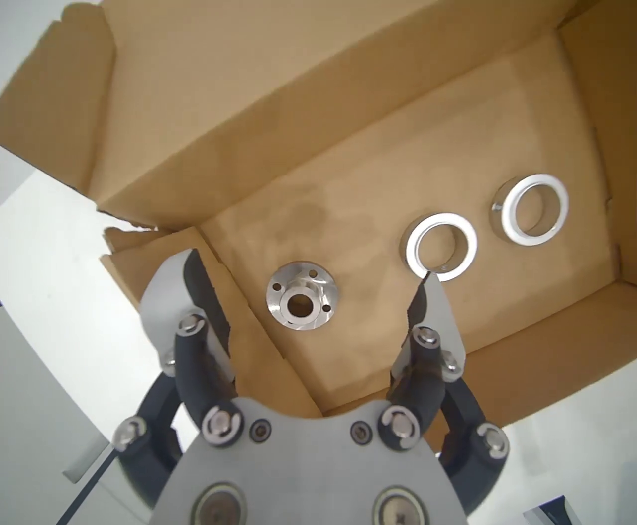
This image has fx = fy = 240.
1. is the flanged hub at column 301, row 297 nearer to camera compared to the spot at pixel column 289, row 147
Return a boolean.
false
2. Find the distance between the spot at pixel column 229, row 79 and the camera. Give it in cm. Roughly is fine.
Roughly 12 centimetres.
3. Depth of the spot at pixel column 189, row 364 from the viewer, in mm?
Looks like 71 millimetres.
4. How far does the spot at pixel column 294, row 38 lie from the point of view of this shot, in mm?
Close to 112 millimetres.
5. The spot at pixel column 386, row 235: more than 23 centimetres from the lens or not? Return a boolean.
false
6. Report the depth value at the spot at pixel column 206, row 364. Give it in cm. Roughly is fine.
Roughly 7 centimetres.
